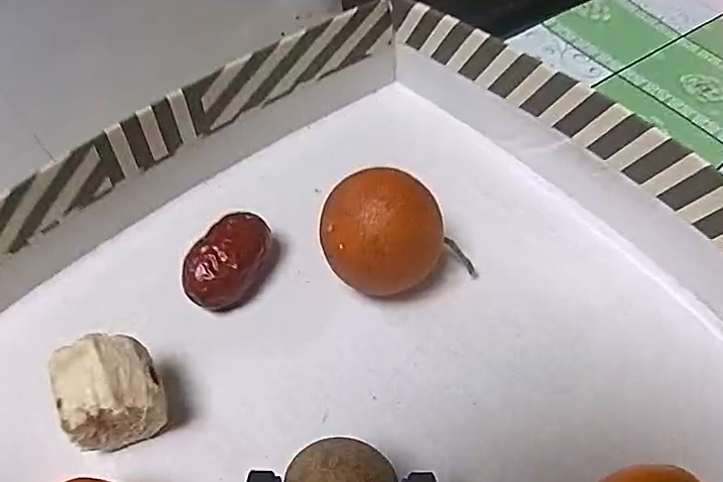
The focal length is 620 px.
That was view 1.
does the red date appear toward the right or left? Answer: left
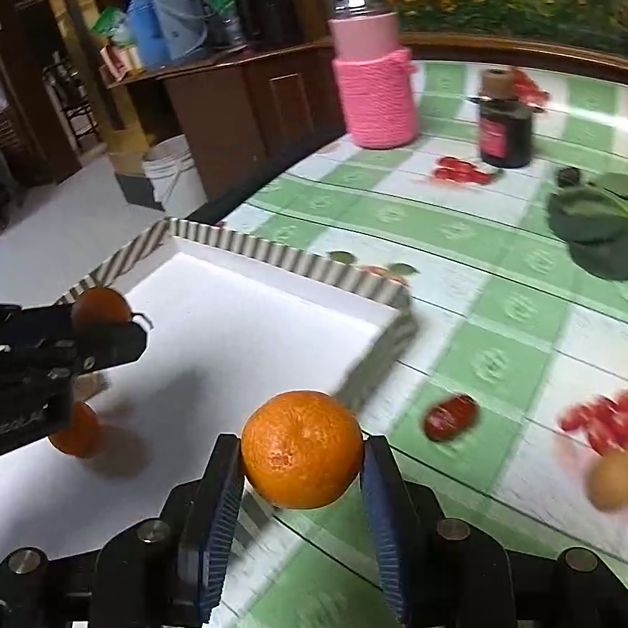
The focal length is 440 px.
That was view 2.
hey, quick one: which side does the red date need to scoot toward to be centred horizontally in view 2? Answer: left
